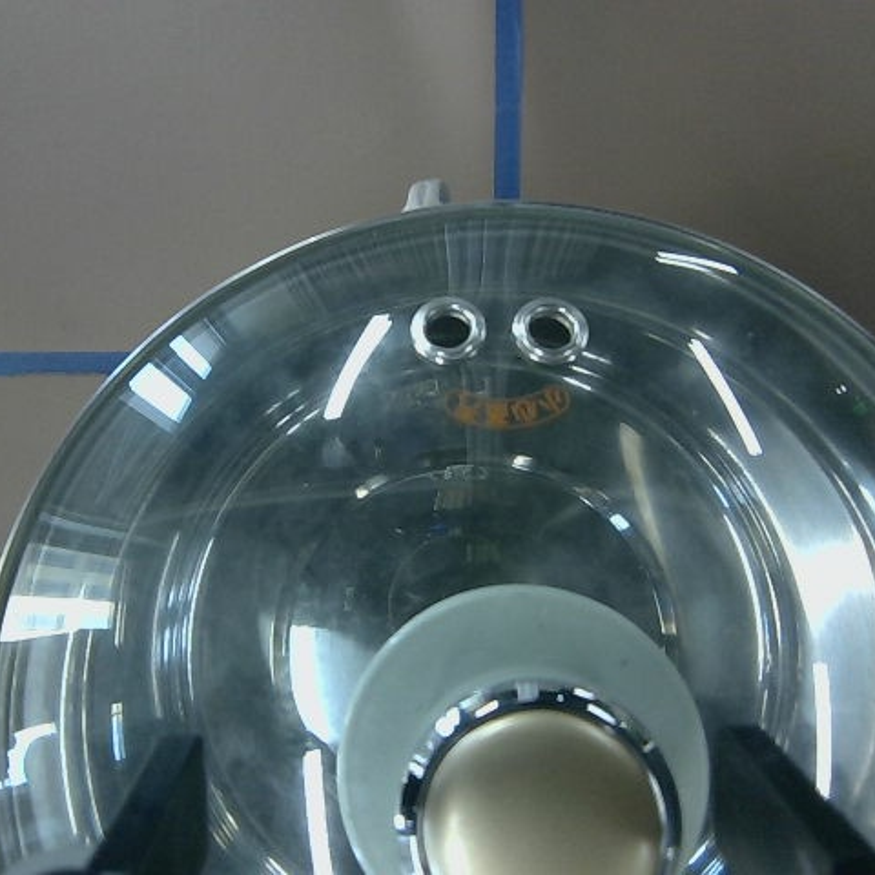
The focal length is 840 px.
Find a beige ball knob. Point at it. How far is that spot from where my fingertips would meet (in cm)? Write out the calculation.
Where the fingertips would meet: at (454, 748), depth ~ 16.0 cm
Beige ball knob: at (542, 793), depth ~ 13.1 cm
Ahead = object depth - fingertip depth = 13.1 - 16.0 = -2.9 cm
Right of the fingertips ~ 1.2 cm
Down from the fingertips ~ -0.4 cm
Straight-line distance = sqrt(ahead**2 + right**2 + down**2) = sqrt((-2.9)**2 + 1.2**2 + (-0.4)**2) = 3.2 cm
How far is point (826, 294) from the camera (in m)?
0.325
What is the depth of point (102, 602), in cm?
20.0
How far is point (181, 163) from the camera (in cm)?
33.6
